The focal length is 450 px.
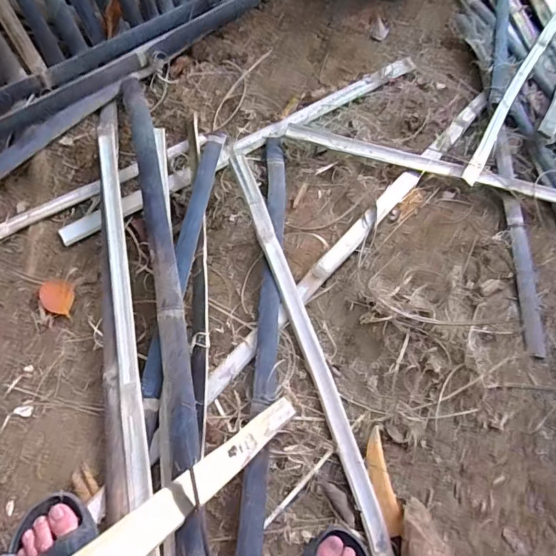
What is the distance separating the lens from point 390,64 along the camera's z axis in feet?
3.506

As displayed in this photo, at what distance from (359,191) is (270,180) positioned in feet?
0.592

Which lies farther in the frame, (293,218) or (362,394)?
(293,218)

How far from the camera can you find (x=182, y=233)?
782 millimetres

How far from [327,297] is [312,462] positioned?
0.896 ft

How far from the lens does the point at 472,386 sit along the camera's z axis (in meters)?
0.741

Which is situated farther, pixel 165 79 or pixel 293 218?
pixel 165 79

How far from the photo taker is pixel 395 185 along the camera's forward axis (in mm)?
912

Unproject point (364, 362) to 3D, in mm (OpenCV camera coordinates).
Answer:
(142, 140, 745)

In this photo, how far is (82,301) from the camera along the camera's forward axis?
2.584 feet

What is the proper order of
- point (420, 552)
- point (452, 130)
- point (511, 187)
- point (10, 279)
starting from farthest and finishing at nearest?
point (452, 130) > point (511, 187) > point (10, 279) > point (420, 552)

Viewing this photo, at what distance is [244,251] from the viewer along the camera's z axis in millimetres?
833

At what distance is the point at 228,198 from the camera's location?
0.897 m

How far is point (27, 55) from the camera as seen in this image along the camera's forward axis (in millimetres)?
905

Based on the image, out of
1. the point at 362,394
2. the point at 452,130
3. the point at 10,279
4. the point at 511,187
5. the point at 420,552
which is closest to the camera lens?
the point at 420,552

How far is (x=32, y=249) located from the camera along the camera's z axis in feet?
2.726

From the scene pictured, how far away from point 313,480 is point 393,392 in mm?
182

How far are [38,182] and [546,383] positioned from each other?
1.001 metres

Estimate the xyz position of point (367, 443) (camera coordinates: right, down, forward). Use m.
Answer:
(0.134, 0.248, 0.678)

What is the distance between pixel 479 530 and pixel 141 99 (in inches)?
38.34

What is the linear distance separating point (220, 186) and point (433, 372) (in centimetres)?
52.7

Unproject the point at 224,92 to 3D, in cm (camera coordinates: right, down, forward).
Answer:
(-11.9, -41.4, 100.7)

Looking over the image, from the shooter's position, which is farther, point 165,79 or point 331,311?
point 165,79
